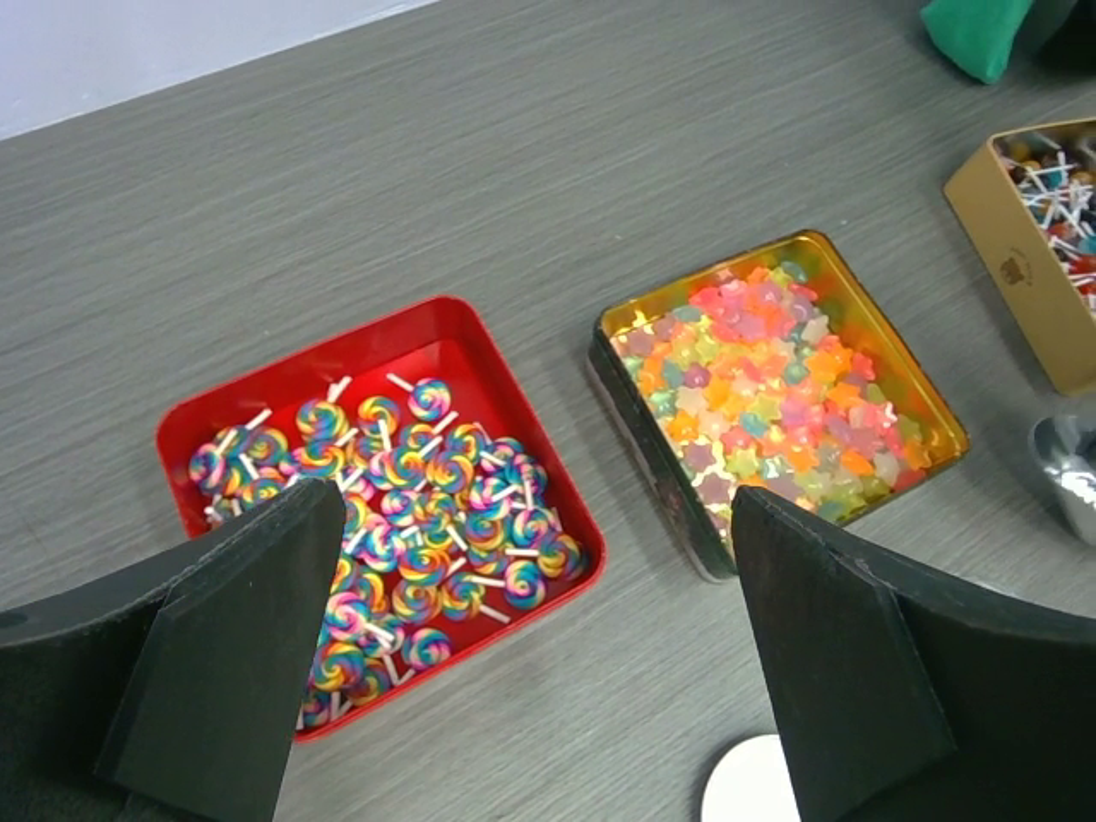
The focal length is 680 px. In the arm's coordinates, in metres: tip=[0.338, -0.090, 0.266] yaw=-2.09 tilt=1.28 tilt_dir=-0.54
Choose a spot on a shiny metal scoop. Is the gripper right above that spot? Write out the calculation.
Shiny metal scoop: pixel (1064, 440)
Spot straight below the gripper: (509, 620)
Offset right in the image ≈ 0.338 m
Offset up in the image ≈ 0.102 m
Image right, in the arm's axes = (cos(yaw), sin(yaw)) = (cos(-2.09), sin(-2.09)) = (-0.496, -0.868)
Image up, in the arm's axes = (-sin(yaw), cos(yaw)) = (0.868, -0.496)
Move = offset right × image right + offset up × image up = 0.338 × (-0.496, -0.868) + 0.102 × (0.868, -0.496) = (-0.079, -0.344) m
Goal = tip + move = (0.338, -0.090) + (-0.079, -0.344) = (0.259, -0.434) m
Distance to move = √((-0.079)² + (-0.344)²) = 0.353 m
Lined up (within 0.02 m)? 0.353 ≥ 0.02, so no
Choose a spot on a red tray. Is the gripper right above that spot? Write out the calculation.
Red tray: pixel (435, 338)
Spot straight below the gripper: (509, 620)
Offset right in the image ≈ -0.050 m
Offset up in the image ≈ 0.170 m
Image right, in the arm's axes = (cos(yaw), sin(yaw)) = (cos(-2.09), sin(-2.09)) = (-0.496, -0.868)
Image up, in the arm's axes = (-sin(yaw), cos(yaw)) = (0.868, -0.496)
Move = offset right × image right + offset up × image up = -0.050 × (-0.496, -0.868) + 0.170 × (0.868, -0.496) = (0.172, -0.041) m
Goal = tip + move = (0.338, -0.090) + (0.172, -0.041) = (0.510, -0.131) m
Distance to move = √(0.172² + (-0.041)²) = 0.177 m
Lined up (within 0.02 m)? 0.177 ≥ 0.02, so no
